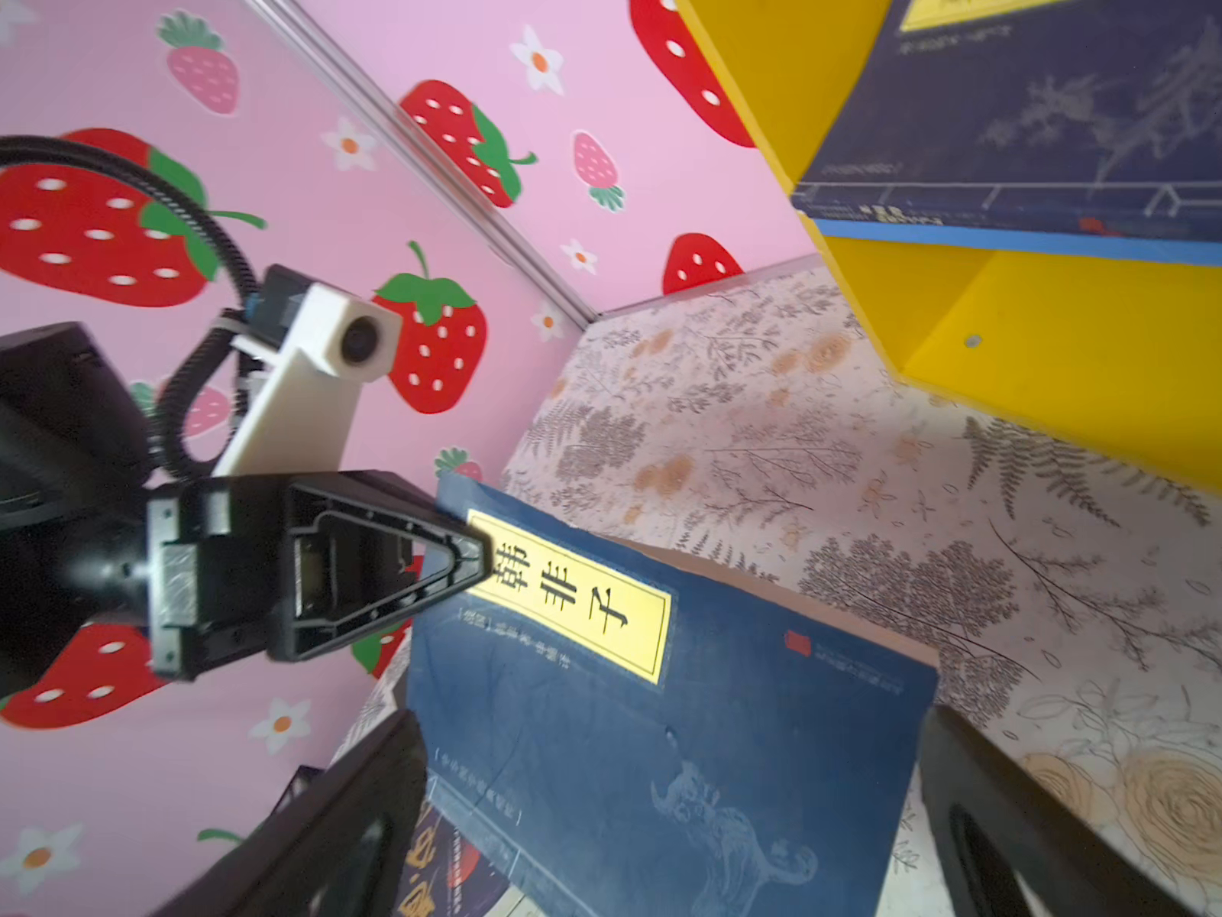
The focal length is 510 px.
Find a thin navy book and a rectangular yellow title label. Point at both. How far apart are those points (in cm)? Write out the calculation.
Thin navy book: pixel (672, 743), depth: about 16.8 cm
Rectangular yellow title label: pixel (611, 613), depth: about 17.9 cm
Gap across the image: about 4.2 cm
Depth gap = 17.9 - 16.8 = 1.1 cm
Total distance = sqrt(gap across the image^2 + depth gap^2) = sqrt(4.2^2 + 1.1^2) = 4.3 cm
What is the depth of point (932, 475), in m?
0.318
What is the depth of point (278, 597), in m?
0.194
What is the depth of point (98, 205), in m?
0.541
